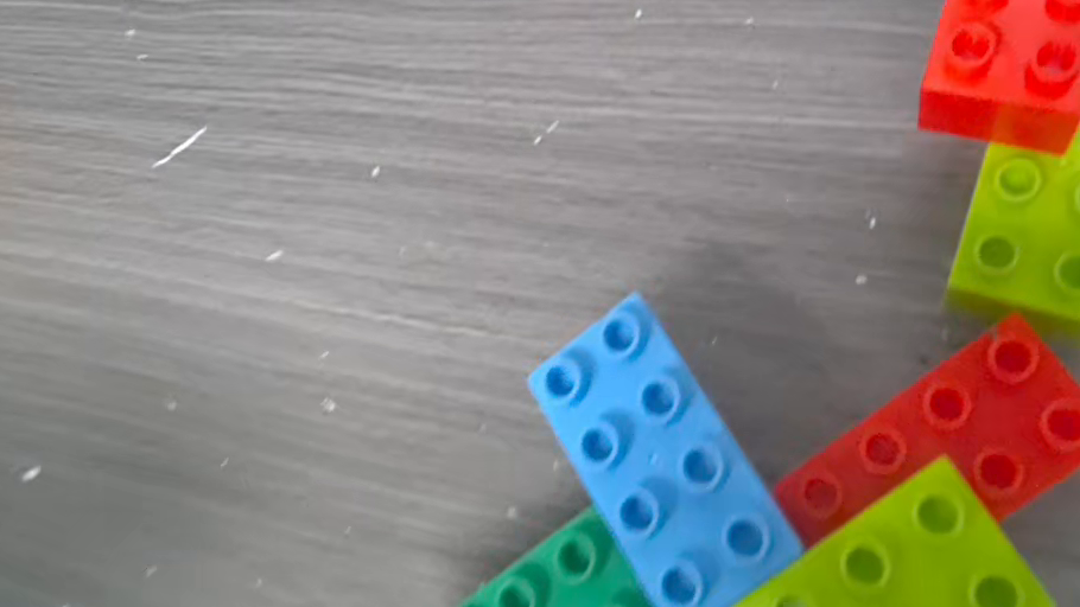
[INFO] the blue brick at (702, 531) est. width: 3.1 centimeters
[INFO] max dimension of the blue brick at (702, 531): 6.3 centimeters
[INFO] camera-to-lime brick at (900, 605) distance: 15.0 centimeters
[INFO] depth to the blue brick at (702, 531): 16.4 centimeters
